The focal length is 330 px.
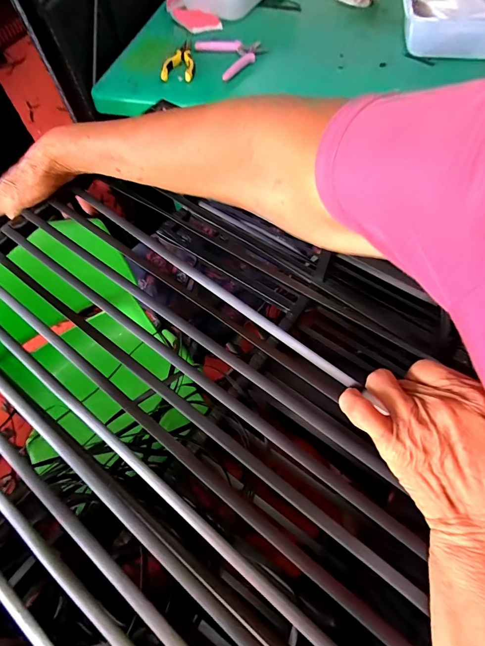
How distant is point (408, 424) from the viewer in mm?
203

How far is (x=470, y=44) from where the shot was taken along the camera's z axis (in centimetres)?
64.0

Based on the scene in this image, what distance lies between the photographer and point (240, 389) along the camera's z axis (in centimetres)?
42.1

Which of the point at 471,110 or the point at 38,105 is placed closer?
the point at 471,110

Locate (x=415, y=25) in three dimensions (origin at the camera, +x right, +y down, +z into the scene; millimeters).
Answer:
(320, -549, 613)

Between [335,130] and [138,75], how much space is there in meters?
0.69

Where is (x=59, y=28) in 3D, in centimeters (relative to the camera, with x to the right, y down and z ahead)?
(-31.8, -50.9, 57.5)

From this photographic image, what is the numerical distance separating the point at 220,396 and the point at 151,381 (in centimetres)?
5.6

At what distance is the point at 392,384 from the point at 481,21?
0.78m

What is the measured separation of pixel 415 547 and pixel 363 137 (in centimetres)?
24.0

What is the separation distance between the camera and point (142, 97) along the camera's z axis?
66.2 cm

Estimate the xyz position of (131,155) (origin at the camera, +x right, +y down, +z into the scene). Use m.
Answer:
(-0.092, -0.139, 0.275)

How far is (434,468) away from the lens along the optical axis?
194 millimetres

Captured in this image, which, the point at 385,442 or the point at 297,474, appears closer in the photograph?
the point at 385,442

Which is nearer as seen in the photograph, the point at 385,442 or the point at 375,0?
the point at 385,442

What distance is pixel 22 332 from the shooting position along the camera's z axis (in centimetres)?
54.8

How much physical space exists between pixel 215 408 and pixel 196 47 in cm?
75.1

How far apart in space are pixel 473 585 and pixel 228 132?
30.0cm

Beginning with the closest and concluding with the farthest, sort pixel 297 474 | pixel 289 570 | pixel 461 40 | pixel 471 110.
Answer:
pixel 471 110 → pixel 289 570 → pixel 297 474 → pixel 461 40

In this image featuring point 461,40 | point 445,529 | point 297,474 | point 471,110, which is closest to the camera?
point 471,110

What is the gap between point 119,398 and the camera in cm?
25.4

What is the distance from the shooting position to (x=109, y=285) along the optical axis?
573 mm

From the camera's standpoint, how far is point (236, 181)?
0.25m
